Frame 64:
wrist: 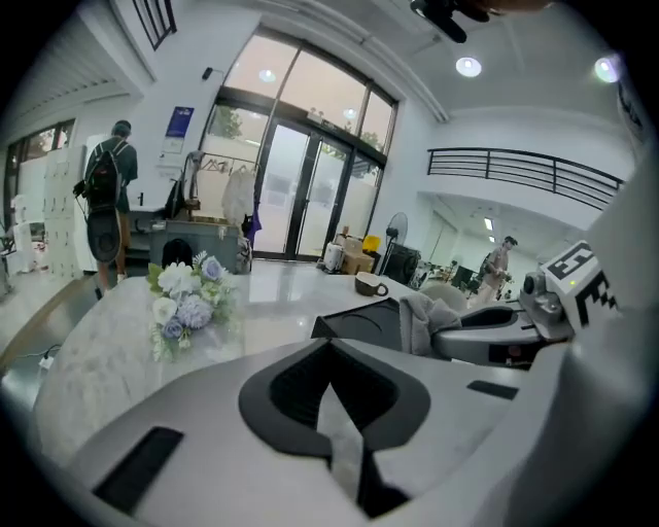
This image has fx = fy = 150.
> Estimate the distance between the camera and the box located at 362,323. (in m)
0.29
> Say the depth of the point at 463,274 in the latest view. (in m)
4.21
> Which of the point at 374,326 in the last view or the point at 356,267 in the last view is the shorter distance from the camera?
point at 374,326 in the last view
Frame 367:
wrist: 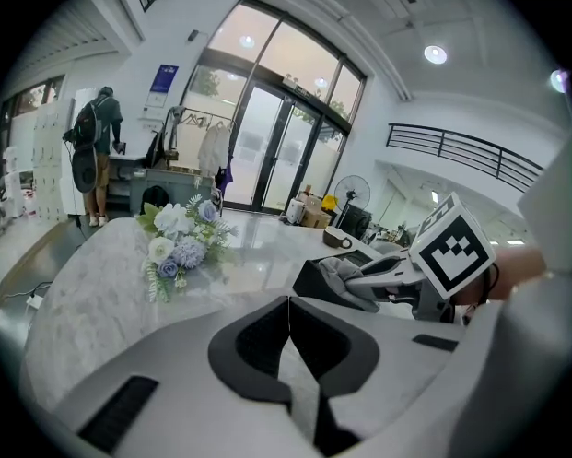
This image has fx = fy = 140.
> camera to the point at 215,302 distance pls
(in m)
0.20
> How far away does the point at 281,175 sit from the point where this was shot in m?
2.81
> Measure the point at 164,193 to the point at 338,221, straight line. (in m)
3.09
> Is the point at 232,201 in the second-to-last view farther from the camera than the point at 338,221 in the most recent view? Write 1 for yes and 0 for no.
0
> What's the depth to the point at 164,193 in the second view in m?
1.27
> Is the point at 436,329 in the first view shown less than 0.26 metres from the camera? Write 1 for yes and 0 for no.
1
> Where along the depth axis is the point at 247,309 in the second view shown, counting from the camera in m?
0.21
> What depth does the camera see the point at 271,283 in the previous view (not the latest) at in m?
0.49
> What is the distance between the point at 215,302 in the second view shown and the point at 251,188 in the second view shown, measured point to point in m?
2.72
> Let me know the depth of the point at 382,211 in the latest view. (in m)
4.68
